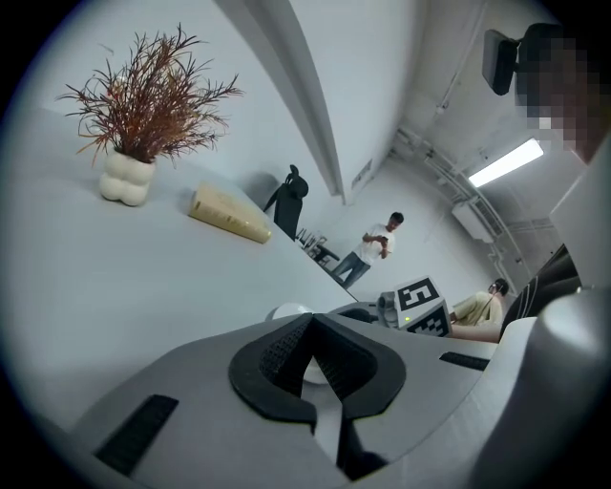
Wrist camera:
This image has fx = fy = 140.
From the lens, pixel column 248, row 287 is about 241 millimeters away.
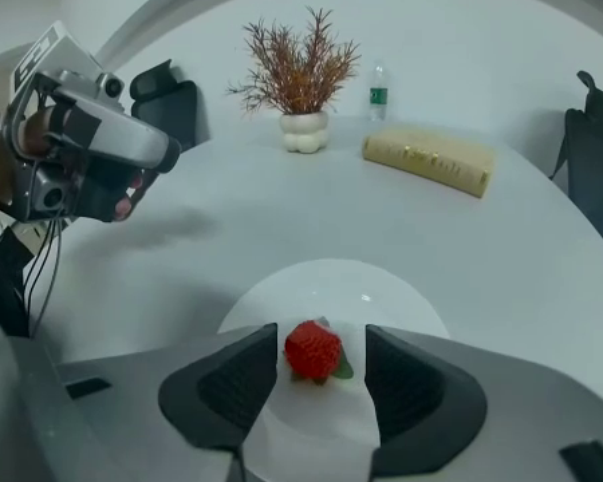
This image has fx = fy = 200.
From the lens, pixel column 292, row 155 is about 407 millimeters away.
